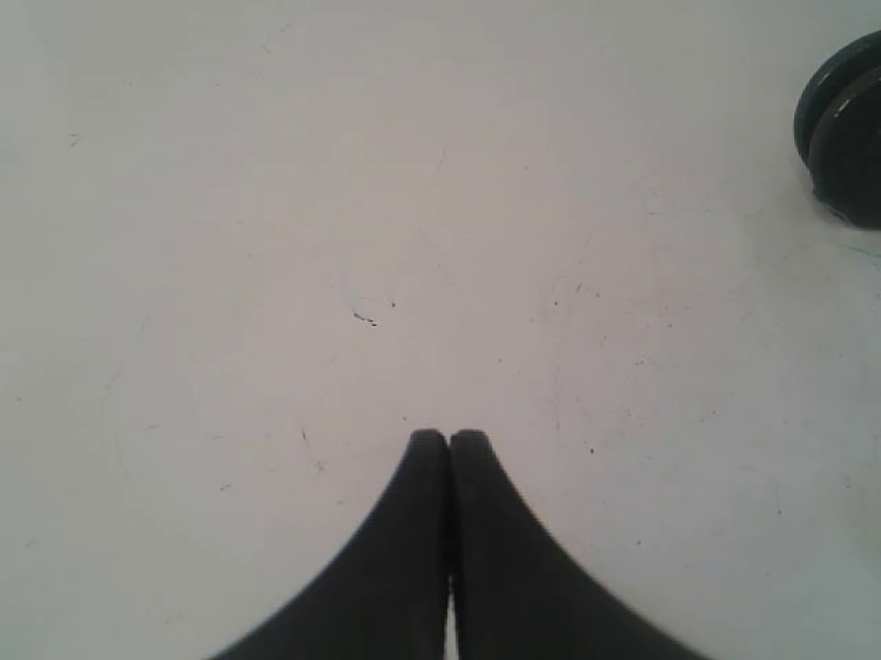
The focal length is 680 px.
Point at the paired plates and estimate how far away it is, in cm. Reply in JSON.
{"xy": [844, 129], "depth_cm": 34.8}
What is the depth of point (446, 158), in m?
0.435
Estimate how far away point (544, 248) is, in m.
0.368
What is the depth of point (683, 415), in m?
0.285
